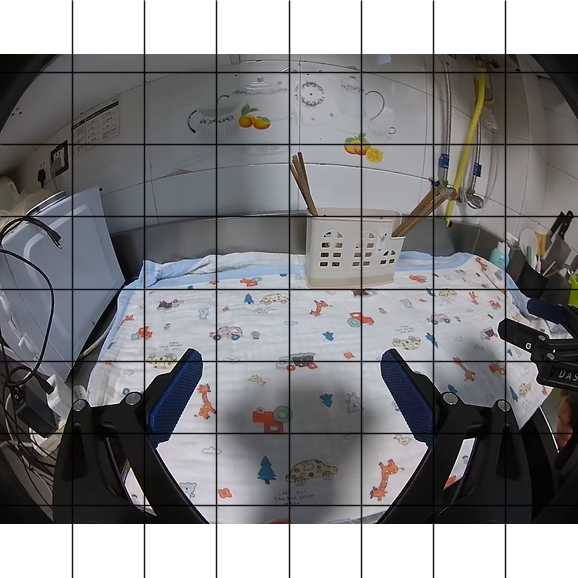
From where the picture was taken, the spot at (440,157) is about 42.4 centimetres away.
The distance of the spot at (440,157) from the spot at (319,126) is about 34.6 centimetres.
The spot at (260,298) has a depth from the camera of 40.1 centimetres.
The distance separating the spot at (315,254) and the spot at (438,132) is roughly 49.6 centimetres.
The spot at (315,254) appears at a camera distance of 38.9 centimetres.
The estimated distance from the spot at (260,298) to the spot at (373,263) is 22.4 centimetres.
